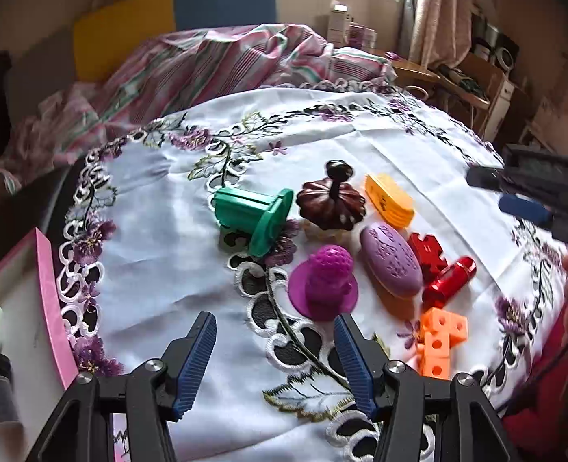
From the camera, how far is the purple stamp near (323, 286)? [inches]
Close to 6.5 in.
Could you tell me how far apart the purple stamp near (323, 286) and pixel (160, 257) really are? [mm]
Looks like 141 mm.
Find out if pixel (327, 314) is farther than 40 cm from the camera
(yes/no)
No.
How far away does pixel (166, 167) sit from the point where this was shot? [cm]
28.1 cm or so.
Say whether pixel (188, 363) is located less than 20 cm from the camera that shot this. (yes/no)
Yes.
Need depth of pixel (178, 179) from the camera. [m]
0.268 m from the camera.
